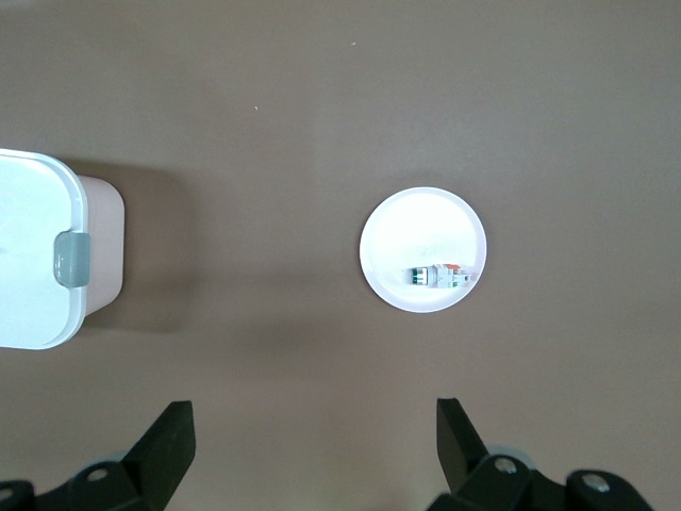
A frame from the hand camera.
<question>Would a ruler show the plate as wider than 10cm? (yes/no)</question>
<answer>Yes.</answer>
